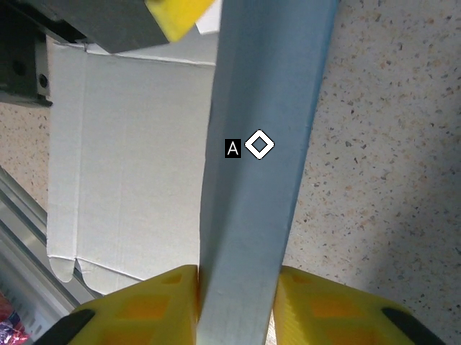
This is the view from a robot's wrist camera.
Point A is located 4.7 cm from the end effector's fingertips.
